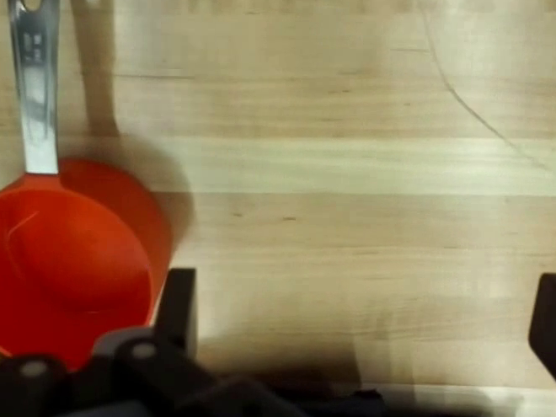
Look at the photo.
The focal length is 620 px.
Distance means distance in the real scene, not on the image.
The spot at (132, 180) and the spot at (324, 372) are fourteen centimetres apart.
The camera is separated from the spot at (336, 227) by thirty centimetres.
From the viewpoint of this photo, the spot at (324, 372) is thirty-two centimetres away.
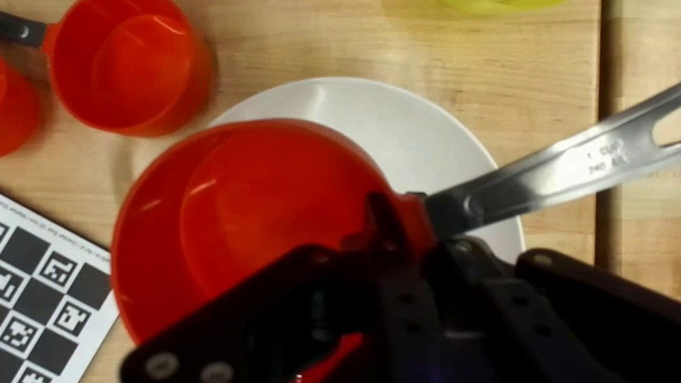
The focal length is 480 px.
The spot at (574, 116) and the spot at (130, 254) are twenty-eight centimetres apart.
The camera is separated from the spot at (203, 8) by twenty-seven centimetres.
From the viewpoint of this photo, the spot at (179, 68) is twenty-seven centimetres away.
